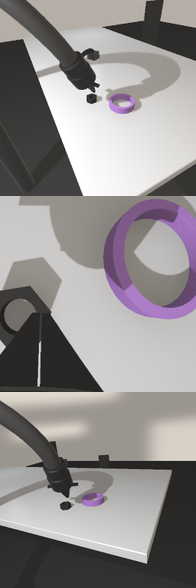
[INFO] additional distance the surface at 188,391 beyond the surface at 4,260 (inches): 1.6
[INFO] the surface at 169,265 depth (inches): 7.6
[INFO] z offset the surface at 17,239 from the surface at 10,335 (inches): 0.9
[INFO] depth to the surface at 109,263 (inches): 6.4
